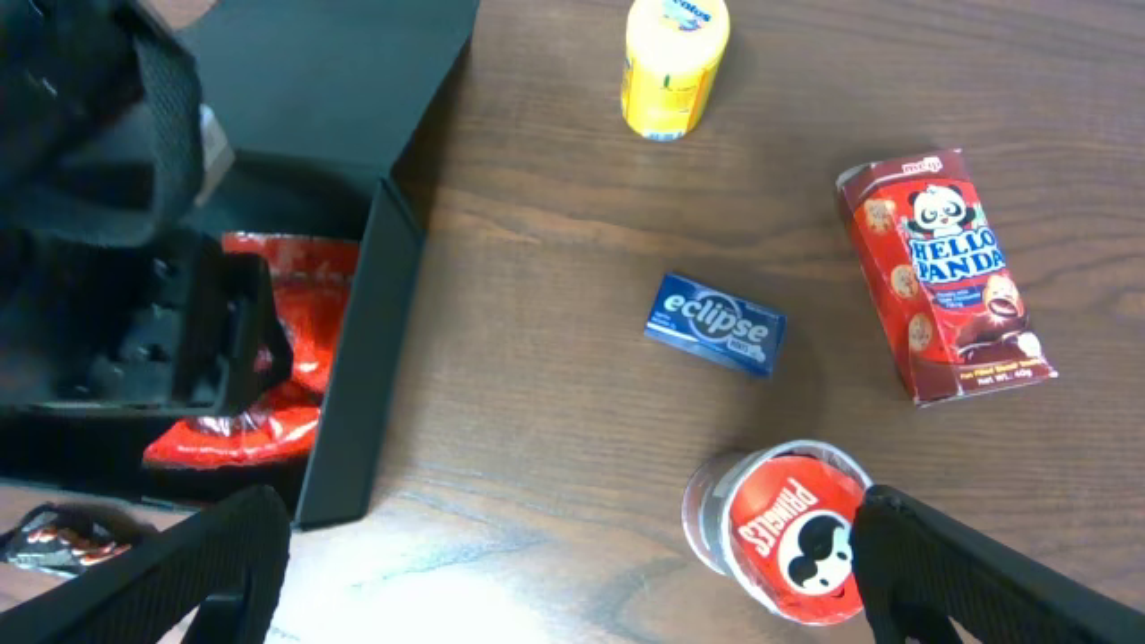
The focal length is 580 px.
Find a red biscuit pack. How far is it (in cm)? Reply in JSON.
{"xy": [943, 292], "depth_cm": 32.0}
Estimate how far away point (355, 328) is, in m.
0.297
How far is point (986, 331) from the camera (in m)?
0.313
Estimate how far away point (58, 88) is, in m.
0.138
